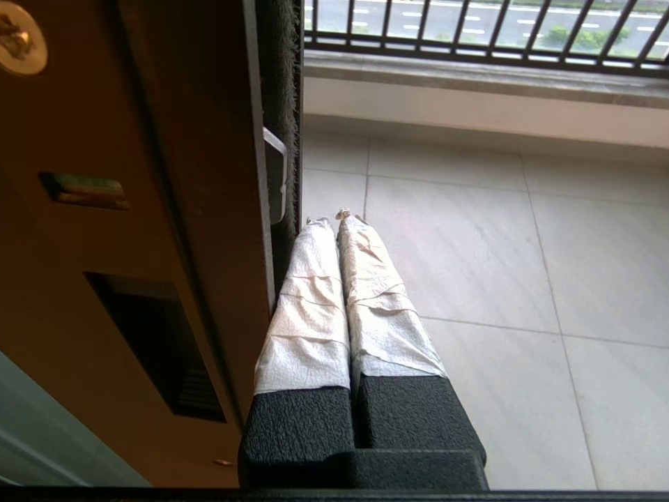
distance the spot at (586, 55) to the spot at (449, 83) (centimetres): 49.6
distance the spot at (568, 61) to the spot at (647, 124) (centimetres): 39.0
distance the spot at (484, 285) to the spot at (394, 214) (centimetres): 38.5
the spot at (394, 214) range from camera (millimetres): 1623
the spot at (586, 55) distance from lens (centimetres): 170.6
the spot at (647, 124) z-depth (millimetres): 1778
